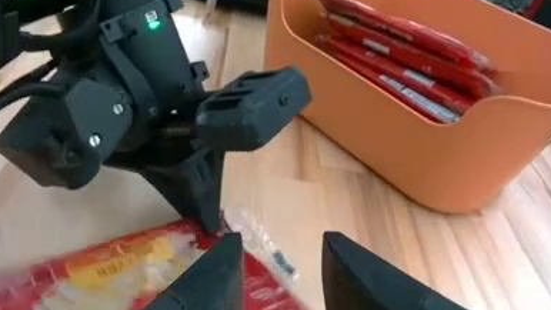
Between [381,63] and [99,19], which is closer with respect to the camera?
[99,19]

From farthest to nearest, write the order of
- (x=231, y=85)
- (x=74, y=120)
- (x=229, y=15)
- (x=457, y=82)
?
1. (x=229, y=15)
2. (x=457, y=82)
3. (x=231, y=85)
4. (x=74, y=120)

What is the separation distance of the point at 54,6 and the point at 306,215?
21.8 centimetres

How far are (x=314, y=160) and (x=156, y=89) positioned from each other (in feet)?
0.610

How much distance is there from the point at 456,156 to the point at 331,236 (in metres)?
0.255

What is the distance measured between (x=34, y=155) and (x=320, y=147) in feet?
0.844

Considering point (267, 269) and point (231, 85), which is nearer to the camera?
point (231, 85)

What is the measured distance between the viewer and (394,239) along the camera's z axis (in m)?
0.347

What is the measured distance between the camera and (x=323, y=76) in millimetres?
390

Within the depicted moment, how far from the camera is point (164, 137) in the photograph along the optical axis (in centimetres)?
25.6

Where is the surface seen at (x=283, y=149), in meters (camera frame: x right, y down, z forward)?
(0.006, -0.005, 0.401)

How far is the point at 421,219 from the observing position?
1.222 ft

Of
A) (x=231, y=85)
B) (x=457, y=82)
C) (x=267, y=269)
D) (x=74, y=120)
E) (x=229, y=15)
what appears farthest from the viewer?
(x=229, y=15)

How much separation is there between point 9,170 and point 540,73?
1.432 feet

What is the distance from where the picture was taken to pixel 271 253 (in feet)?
1.000

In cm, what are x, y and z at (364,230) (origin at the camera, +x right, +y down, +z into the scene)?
(6.5, 5.6, 34.6)

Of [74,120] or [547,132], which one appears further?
[547,132]

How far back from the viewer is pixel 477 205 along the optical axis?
0.375 m

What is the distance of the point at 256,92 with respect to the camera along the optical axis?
0.229 meters

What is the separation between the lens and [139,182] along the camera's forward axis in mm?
327

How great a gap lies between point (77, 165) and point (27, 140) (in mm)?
26

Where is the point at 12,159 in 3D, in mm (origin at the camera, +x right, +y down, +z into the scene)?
(-130, 2, 219)

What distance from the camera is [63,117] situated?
0.199 meters
